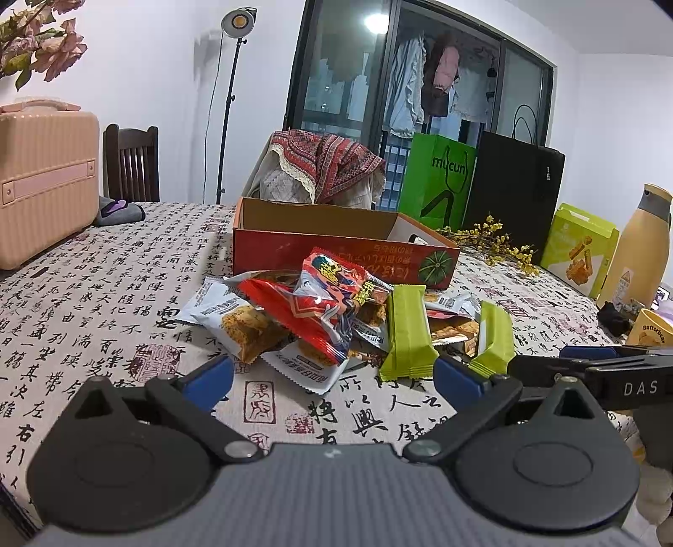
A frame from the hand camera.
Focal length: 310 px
the spot at (398, 308) depth (from camera)	31.9 cm
depth at the spot at (548, 473)	4.2 cm
camera-to-spot at (399, 103) distance	247.1 cm
the spot at (567, 187) distance from lens	228.3 cm
depth excess of the spot at (501, 291) over the spot at (308, 335)	28.7 cm
camera depth of the spot at (598, 264)	55.7 cm
straight-line distance the spot at (308, 335) to the spot at (398, 308)	12.5 cm
